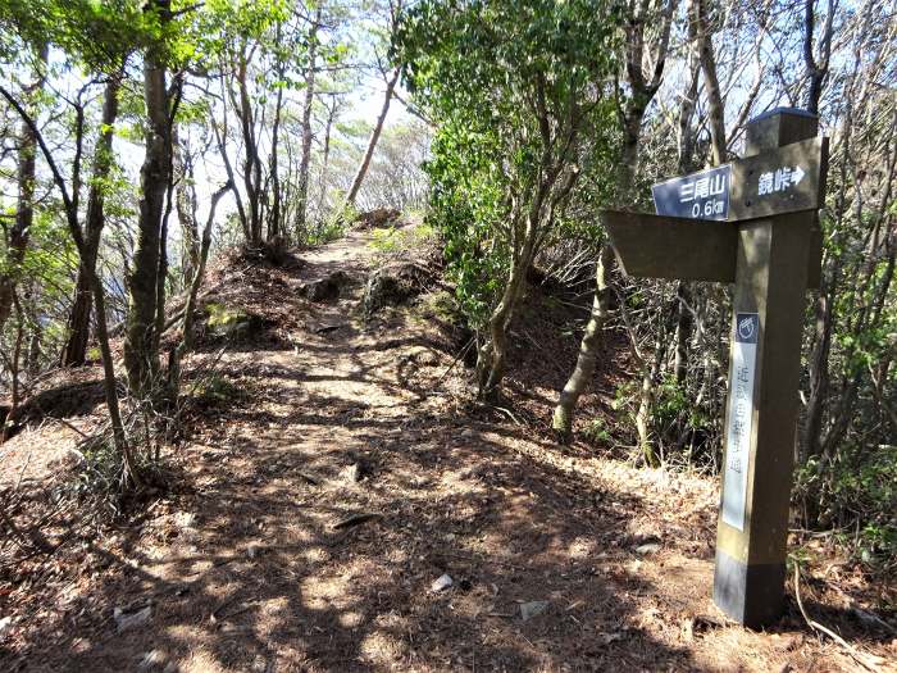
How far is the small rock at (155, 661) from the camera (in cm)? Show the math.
Opposite edges: (141, 659), (173, 665)
True size ≈ 18.0 cm
Size in pixels = sqrt((173 - 141)^2 + (665 - 659)^2) = 33 px
Focal length ≈ 530 px
Distance = focal length * true size / size in pixels = 530 * 18.0 / 33 = 289.1 cm
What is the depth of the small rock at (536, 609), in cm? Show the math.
Opposite edges: (519, 611), (548, 604)
True size ≈ 17.9 cm
Size in pixels = sqrt((548 - 519)^2 + (611 - 604)^2) = 30 px
Distance = focal length * true size / size in pixels = 530 * 17.9 / 30 = 316.2 cm
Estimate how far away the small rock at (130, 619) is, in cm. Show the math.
Opposite edges: (113, 618), (152, 613)
True size ≈ 25.0 cm
Size in pixels = sqrt((152 - 113)^2 + (618 - 613)^2) = 39 px
Distance = focal length * true size / size in pixels = 530 * 25.0 / 39 = 339.7 cm
